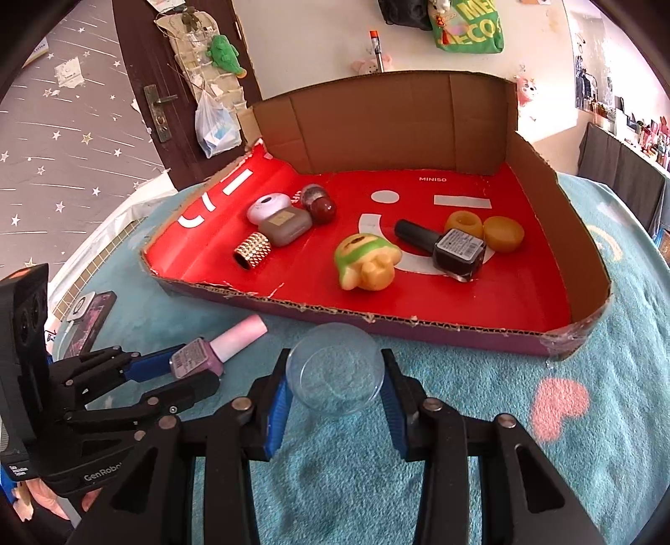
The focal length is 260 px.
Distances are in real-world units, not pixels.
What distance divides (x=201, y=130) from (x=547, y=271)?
115.7 cm

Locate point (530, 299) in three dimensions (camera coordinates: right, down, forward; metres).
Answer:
(0.136, 0.006, 0.141)

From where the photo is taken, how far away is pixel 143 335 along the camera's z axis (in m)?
0.213

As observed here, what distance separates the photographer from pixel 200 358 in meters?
0.148

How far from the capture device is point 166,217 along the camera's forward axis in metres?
0.442

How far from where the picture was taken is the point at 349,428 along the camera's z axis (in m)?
0.127

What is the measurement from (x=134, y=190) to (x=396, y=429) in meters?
0.906

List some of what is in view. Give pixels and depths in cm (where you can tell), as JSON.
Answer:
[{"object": "dark red ball", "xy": [325, 210], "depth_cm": 24.2}, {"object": "studded gold tube", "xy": [253, 250], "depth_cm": 22.3}, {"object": "white round case", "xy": [268, 208], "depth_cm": 26.8}, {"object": "grey case", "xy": [287, 227], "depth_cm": 23.6}, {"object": "phone", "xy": [94, 319]}, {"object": "dark nail polish bottle", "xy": [452, 250], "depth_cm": 16.8}]

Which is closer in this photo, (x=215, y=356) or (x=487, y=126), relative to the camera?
(x=215, y=356)

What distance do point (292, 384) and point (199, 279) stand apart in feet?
0.643

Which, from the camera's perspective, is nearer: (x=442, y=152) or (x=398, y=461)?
(x=398, y=461)

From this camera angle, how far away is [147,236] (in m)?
0.404

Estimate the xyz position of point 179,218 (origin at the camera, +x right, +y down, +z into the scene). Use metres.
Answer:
(-0.174, -0.081, 0.240)

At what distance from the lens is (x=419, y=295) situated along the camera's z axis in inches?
6.87

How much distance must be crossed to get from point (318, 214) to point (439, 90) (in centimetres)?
21.2

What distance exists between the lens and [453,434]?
61 millimetres

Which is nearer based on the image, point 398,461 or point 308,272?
point 398,461

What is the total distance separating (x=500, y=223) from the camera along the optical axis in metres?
0.181
